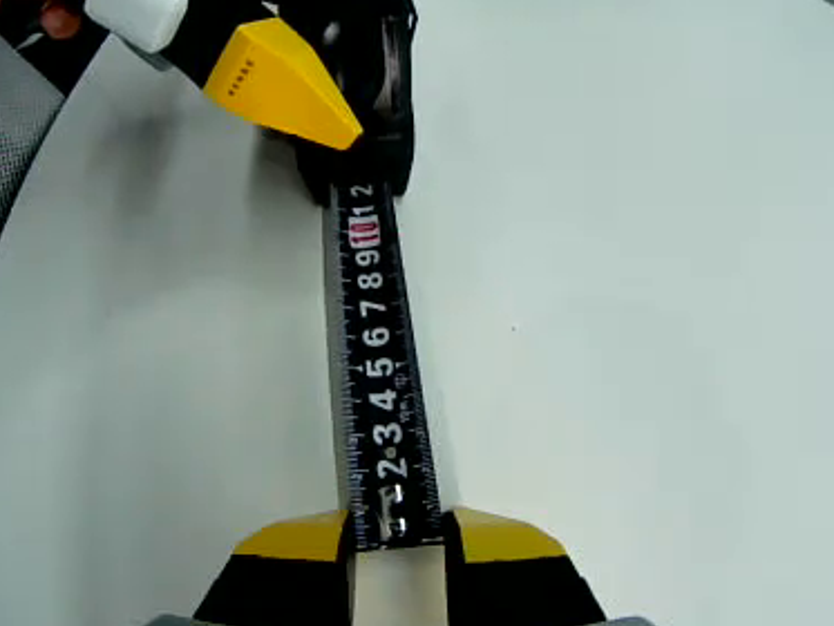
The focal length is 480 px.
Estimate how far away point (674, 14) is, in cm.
28.9
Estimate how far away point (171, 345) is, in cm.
15.7
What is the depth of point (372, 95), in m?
0.153
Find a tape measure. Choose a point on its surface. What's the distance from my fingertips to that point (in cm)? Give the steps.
Where the fingertips would meet: at (399, 507), depth ≈ 12.5 cm
Tape measure: at (381, 423), depth ≈ 12.8 cm
Forward = object depth − fingertip depth = 12.8 − 12.5 = 0.3 cm
Right of the fingertips ≈ -0.5 cm
Down from the fingertips ≈ -2.5 cm
Total distance = √(forward² + right² + down²) = √(0.3² + (-0.5)² + (-2.5)²) = 2.6 cm
